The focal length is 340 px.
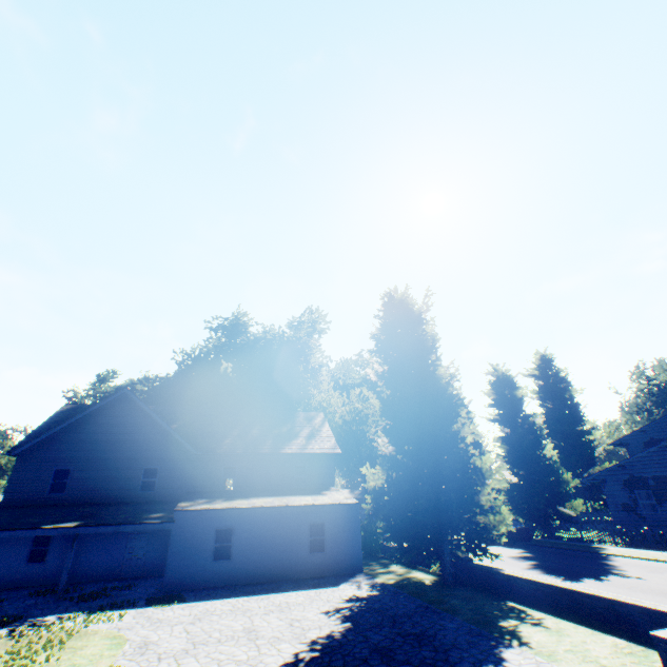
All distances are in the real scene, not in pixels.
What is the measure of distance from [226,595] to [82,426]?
15060 mm

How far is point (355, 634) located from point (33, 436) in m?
24.0

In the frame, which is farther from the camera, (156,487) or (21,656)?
(156,487)

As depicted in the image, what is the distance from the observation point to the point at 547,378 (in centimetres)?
5601

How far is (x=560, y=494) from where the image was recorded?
2759 cm

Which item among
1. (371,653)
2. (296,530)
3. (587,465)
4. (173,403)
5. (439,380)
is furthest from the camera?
(587,465)

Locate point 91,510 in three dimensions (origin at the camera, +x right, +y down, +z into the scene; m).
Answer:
(-13.60, 10.03, 18.84)

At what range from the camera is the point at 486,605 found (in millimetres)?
12119

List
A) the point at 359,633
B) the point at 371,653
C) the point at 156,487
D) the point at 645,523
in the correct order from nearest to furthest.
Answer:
the point at 371,653, the point at 359,633, the point at 156,487, the point at 645,523

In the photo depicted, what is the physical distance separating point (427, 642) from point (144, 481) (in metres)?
19.8

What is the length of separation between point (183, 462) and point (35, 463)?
28.0 ft

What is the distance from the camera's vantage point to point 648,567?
17016 millimetres

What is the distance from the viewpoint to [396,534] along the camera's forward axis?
51.1ft

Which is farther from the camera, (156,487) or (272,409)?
(272,409)

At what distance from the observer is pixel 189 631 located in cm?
1068

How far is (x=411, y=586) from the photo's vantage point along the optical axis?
597 inches

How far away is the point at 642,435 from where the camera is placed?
33991 millimetres

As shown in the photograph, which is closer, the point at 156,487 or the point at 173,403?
the point at 156,487

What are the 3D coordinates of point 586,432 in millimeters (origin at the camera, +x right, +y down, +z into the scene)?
(36302, 14504, 48454)

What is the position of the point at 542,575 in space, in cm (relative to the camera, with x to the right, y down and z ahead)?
(1003, 1175, 1619)

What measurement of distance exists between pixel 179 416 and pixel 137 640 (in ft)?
61.6

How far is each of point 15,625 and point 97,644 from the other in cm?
492

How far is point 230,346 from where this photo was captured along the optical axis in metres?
47.7
